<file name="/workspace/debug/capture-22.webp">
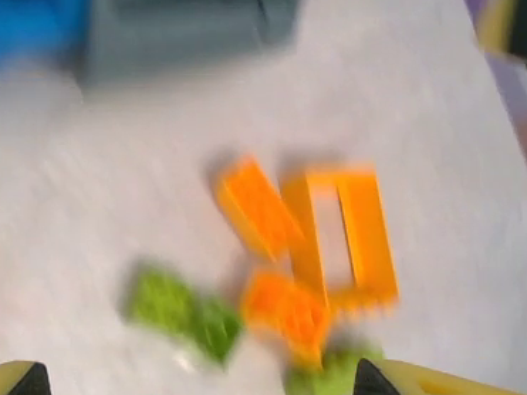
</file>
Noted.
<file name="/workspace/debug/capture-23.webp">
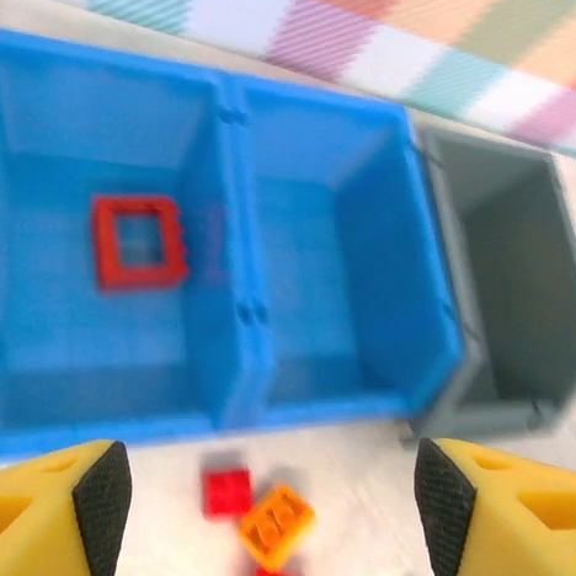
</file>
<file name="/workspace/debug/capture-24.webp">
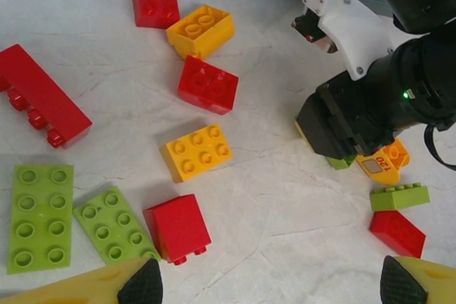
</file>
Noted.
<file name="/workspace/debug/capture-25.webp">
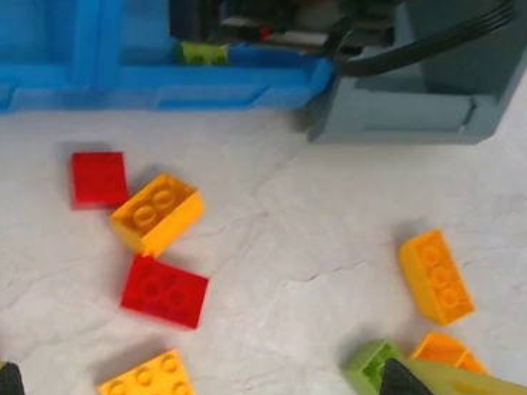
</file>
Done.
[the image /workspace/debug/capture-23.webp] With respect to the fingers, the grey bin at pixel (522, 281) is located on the right.
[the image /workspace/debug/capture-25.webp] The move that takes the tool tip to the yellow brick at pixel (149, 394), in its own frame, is 0.027 m left, 0.168 m down and 0.155 m forward.
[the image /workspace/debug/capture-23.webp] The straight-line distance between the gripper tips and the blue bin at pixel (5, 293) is 0.288 m.
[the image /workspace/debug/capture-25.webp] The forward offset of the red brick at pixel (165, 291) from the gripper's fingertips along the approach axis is 0.194 m.
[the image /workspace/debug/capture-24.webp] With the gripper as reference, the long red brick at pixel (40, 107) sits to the left.
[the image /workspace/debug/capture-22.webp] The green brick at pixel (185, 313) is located 0.234 m from the end effector's fingertips.
